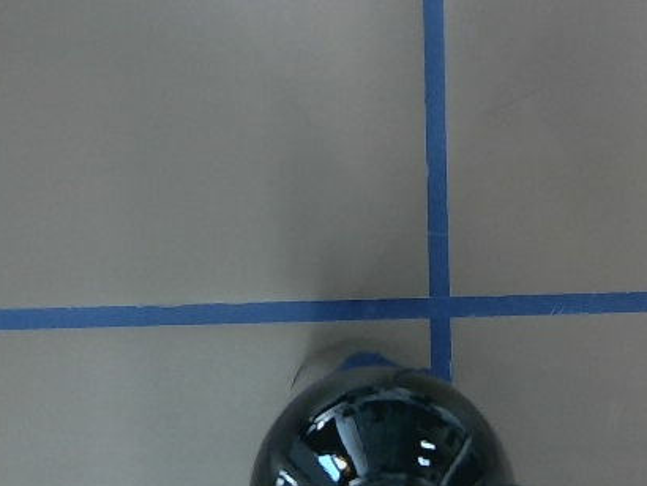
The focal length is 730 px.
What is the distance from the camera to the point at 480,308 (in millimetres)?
347

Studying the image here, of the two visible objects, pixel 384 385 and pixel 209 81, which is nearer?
pixel 384 385

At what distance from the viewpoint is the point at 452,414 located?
0.190 m

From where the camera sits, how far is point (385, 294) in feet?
1.138

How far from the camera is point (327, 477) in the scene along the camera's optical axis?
178 millimetres

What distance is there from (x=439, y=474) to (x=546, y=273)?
194 mm

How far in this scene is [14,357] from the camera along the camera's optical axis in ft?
1.132

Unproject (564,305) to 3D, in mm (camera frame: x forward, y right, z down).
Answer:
(347, 115, 30)

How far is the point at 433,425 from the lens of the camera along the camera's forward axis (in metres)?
0.185

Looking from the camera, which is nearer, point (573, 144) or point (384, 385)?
point (384, 385)

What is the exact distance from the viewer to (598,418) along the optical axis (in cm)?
34.4

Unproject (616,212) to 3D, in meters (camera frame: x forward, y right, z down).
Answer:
(0.349, 0.141, -0.015)

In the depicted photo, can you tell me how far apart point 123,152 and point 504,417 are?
22.0 centimetres

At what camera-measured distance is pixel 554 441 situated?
34.3 centimetres

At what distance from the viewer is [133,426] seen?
13.51 inches

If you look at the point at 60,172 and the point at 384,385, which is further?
the point at 60,172

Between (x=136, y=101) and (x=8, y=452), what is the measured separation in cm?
17.5

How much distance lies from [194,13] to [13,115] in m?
0.099

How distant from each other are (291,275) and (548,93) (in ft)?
0.498

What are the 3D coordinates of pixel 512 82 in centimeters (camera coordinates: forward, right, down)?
(35.2, 9.1, -7.7)

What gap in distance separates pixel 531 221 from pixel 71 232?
0.218m
